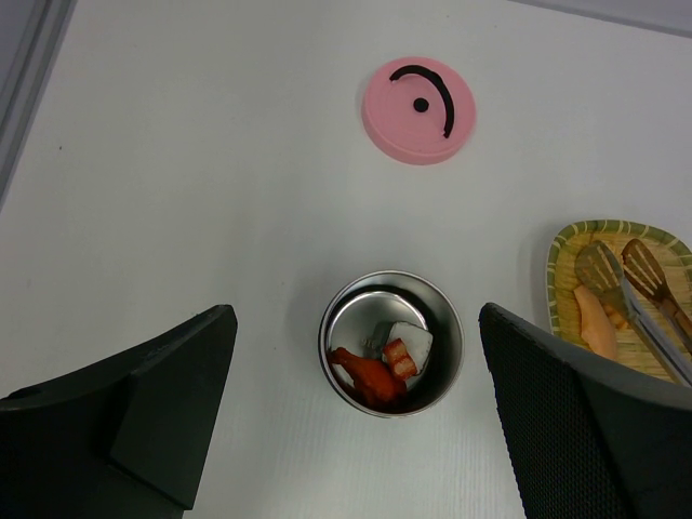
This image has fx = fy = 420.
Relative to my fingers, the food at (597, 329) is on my right.
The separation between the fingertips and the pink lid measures 14.0 in.
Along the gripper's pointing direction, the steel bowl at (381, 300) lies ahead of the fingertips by 5.8 in.
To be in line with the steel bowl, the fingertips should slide 1.0 in right.
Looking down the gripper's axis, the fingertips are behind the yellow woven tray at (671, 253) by 8.0 in.
